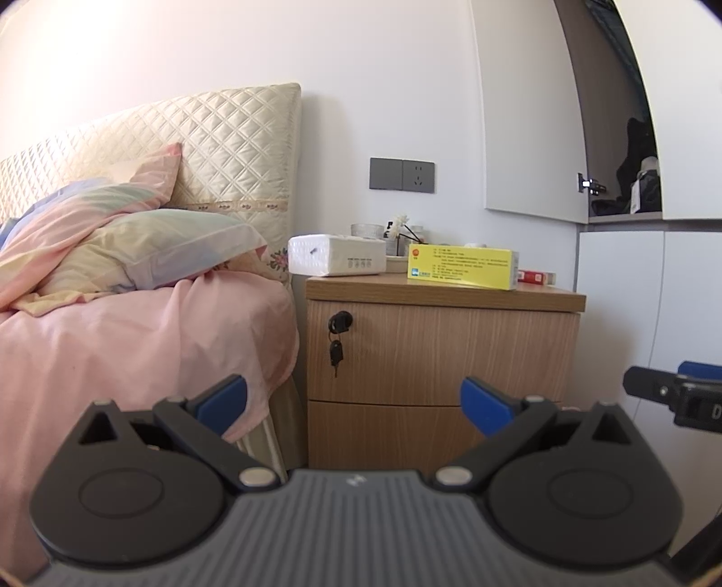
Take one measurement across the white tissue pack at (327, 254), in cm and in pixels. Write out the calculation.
Actual size: about 15.8 cm
Edge pixels: (287, 256), (386, 253)
Size in the image = sqrt((386 - 287)^2 + (256 - 253)^2) = 99 px
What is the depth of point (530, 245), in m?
0.849
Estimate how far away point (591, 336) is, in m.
0.765
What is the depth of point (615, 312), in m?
0.664
